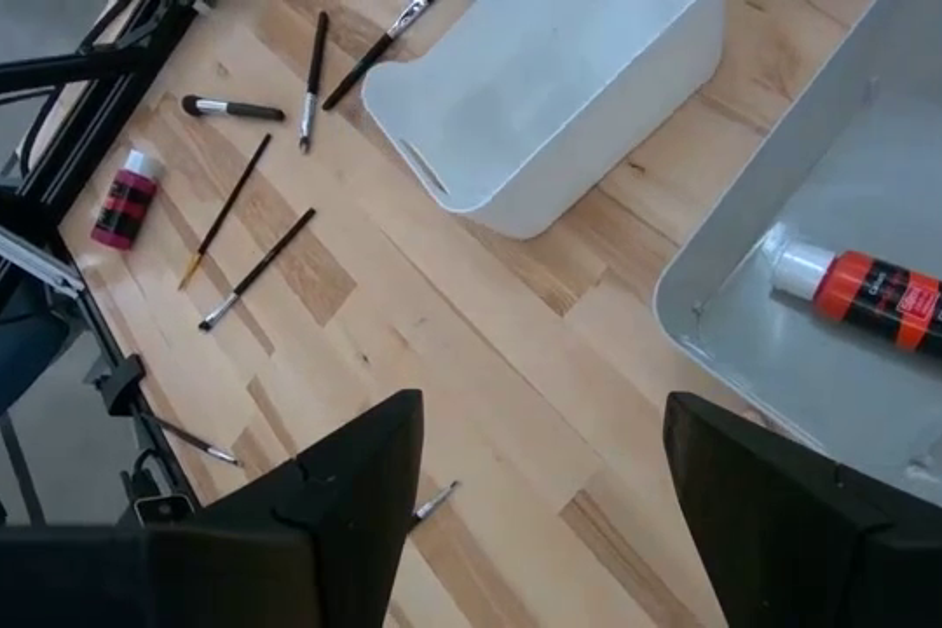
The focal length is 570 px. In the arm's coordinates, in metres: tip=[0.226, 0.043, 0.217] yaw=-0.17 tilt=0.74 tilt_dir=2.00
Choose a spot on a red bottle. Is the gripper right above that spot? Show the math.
Red bottle: pixel (911, 306)
Going straight down, the gripper lands at: (705, 438)
Offset right in the image ≈ 0.096 m
Offset up in the image ≈ 0.056 m
Image right, in the arm's axes = (cos(yaw), sin(yaw)) = (cos(-0.17), sin(-0.17)) = (0.986, -0.169)
Image up, in the arm's axes = (-sin(yaw), cos(yaw)) = (0.169, 0.986)
Move = offset right × image right + offset up × image up = 0.096 × (0.986, -0.169) + 0.056 × (0.169, 0.986) = (0.104, 0.039) m
Target = tip + move = (0.226, 0.043) + (0.104, 0.039) = (0.330, 0.082) m
Distance to move = √(0.104² + 0.039²) = 0.111 m
Lined up (within 0.02 m)? 0.111 ≥ 0.02, so no
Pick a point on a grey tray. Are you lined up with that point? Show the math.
Grey tray: pixel (686, 278)
Going straight down, the gripper lands at: (705, 438)
Offset right in the image ≈ 0.003 m
Offset up in the image ≈ 0.077 m
Image right, in the arm's axes = (cos(yaw), sin(yaw)) = (cos(-0.17), sin(-0.17)) = (0.986, -0.169)
Image up, in the arm's axes = (-sin(yaw), cos(yaw)) = (0.169, 0.986)
Move = offset right × image right + offset up × image up = 0.003 × (0.986, -0.169) + 0.077 × (0.169, 0.986) = (0.016, 0.075) m
Target = tip + move = (0.226, 0.043) + (0.016, 0.075) = (0.242, 0.118) m
Distance to move = √(0.016² + 0.075²) = 0.077 m
Lined up (within 0.02 m)? 0.077 ≥ 0.02, so no
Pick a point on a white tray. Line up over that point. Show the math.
White tray: pixel (527, 105)
Going straight down, the gripper lands at: (705, 438)
Offset right in the image ≈ -0.098 m
Offset up in the image ≈ 0.229 m
Image right, in the arm's axes = (cos(yaw), sin(yaw)) = (cos(-0.17), sin(-0.17)) = (0.986, -0.169)
Image up, in the arm's axes = (-sin(yaw), cos(yaw)) = (0.169, 0.986)
Move = offset right × image right + offset up × image up = -0.098 × (0.986, -0.169) + 0.229 × (0.169, 0.986) = (-0.058, 0.242) m
Target = tip + move = (0.226, 0.043) + (-0.058, 0.242) = (0.168, 0.285) m
Distance to move = √((-0.058)² + 0.242²) = 0.249 m
Already lined up (within 0.02 m)? 0.249 ≥ 0.02, so no
